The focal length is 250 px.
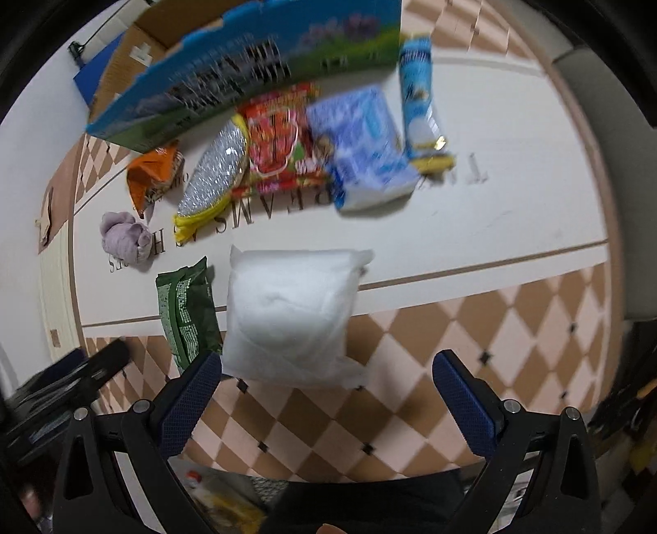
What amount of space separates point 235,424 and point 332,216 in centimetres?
23.0

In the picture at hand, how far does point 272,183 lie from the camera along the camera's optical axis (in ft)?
0.593

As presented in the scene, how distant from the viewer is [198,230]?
223 mm

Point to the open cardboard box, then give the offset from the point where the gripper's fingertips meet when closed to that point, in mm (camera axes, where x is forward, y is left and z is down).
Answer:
[246, 74], offset (27, 70, -212)

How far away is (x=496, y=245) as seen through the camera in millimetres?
177

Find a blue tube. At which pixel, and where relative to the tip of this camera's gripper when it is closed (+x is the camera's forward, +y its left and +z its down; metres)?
(418, 102), offset (0.033, -0.075, -0.182)

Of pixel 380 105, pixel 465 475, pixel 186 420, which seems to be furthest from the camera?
pixel 465 475

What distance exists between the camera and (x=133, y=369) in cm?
25.1

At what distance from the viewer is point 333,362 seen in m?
0.188

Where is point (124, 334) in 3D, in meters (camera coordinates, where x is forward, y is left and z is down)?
(0.252, 0.271, 0.075)

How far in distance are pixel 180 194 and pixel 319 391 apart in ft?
0.789

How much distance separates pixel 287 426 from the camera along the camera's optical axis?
214mm

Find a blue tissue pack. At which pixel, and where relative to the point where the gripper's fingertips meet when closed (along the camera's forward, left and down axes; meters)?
[361,143], offset (0.034, -0.024, -0.134)

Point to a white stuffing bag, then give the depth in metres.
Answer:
(287, 311), 0.163 metres

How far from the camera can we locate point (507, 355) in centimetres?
17.7

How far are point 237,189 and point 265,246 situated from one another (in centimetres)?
5.4

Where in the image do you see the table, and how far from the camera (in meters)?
(472, 328), 0.183 meters

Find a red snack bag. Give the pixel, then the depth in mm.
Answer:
(279,139), 173 mm

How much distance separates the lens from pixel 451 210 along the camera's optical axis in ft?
0.600

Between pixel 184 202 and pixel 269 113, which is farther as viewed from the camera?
pixel 184 202

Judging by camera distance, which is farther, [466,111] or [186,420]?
[466,111]

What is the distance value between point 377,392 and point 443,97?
0.917 ft

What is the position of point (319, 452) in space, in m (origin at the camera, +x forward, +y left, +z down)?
(0.209, 0.007, 0.172)
